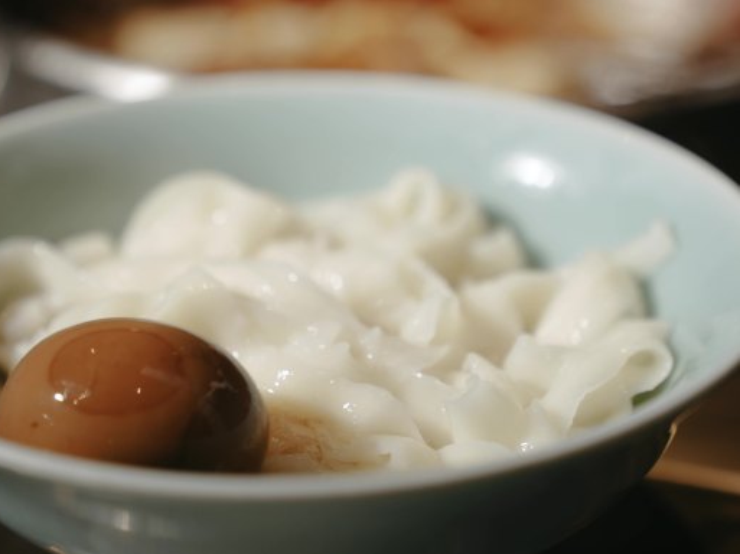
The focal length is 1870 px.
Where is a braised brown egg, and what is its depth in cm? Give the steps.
Position in the image: (134, 400)
Edges: (7, 383), (264, 417)
Size in pixels = sqrt((264 - 7)^2 + (417 - 383)^2) = 259 px
Real size ≈ 4.6 cm
Distance = focal length * real size / size in pixels = 1870 * 4.6 / 259 = 33.2 cm
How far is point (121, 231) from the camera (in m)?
0.456
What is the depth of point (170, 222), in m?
0.432
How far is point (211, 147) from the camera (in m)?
0.460
